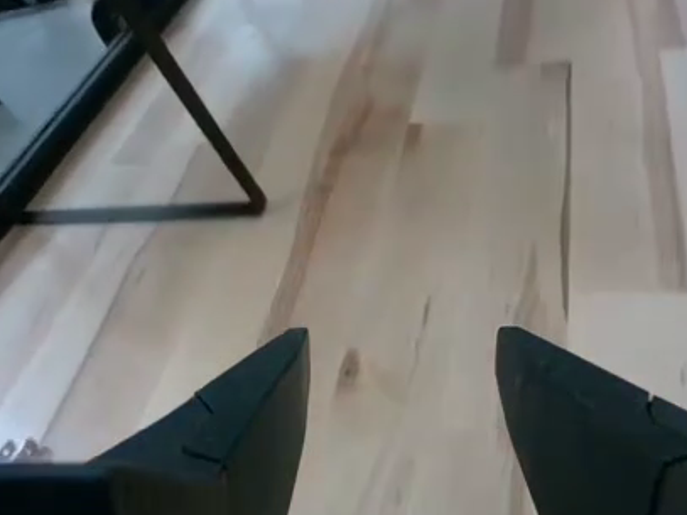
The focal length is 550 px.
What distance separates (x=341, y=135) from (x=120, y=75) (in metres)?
0.252

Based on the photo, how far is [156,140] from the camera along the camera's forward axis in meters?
0.390

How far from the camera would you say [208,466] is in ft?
0.187

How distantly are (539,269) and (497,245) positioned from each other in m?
0.022

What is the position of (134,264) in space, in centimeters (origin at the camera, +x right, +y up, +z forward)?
(-11.8, -0.4, 31.2)

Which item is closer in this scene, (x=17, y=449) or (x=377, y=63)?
(x=17, y=449)

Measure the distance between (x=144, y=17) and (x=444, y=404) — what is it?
190 mm

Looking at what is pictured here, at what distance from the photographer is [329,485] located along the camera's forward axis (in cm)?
19.8

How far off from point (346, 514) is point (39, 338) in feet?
0.664

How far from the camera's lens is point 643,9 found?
0.308m

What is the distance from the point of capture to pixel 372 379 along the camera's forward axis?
0.219m

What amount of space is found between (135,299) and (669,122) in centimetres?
28.0

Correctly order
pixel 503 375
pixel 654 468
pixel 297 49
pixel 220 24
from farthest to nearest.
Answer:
1. pixel 220 24
2. pixel 297 49
3. pixel 503 375
4. pixel 654 468

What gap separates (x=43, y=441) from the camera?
253 millimetres

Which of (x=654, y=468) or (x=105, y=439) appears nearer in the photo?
(x=654, y=468)

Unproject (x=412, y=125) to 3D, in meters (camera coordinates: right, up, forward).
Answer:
(0.039, 0.075, 0.309)

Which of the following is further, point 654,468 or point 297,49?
point 297,49

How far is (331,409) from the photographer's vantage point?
8.53 inches

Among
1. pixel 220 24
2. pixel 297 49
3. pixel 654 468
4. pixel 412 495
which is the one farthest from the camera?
pixel 220 24

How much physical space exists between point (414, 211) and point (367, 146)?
63mm

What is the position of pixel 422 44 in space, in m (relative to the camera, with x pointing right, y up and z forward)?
(0.053, 0.141, 0.358)

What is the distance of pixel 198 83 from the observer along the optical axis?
42.4 cm

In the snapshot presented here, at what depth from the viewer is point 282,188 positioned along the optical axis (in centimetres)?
31.2
